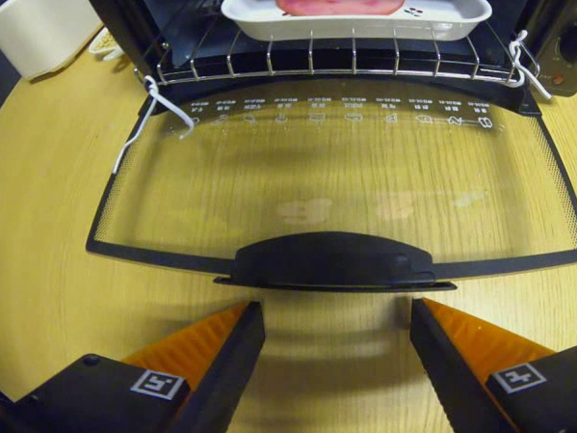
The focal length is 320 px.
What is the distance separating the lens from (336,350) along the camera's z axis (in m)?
0.159

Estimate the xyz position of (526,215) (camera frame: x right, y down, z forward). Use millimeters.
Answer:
(149, 4, 159)

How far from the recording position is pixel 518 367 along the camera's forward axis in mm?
65

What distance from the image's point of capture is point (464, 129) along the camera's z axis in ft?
0.600

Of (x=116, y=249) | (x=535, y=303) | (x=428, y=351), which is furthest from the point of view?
(x=116, y=249)

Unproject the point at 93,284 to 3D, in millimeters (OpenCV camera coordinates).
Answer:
(-144, 61, 195)

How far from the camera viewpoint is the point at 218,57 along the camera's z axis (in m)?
0.179

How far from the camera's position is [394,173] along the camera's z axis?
182mm

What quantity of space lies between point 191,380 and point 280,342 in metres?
0.084

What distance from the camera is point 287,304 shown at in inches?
6.77

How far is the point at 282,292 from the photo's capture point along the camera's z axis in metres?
0.174

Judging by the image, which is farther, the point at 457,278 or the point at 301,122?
the point at 301,122

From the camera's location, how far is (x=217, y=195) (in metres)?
0.198

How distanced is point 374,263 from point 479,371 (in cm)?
9.4

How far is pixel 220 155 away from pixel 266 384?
16.7cm

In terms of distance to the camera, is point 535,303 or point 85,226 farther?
point 85,226

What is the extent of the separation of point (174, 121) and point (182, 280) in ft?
0.447

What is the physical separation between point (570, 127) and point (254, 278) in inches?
10.80

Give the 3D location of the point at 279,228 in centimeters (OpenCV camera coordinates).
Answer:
(-0.5, 0.8, 18.3)

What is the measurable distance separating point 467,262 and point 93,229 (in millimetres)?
256

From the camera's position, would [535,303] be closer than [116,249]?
Yes

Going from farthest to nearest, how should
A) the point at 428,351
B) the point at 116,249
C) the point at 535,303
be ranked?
the point at 116,249
the point at 535,303
the point at 428,351

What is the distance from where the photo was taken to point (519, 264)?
14.9cm
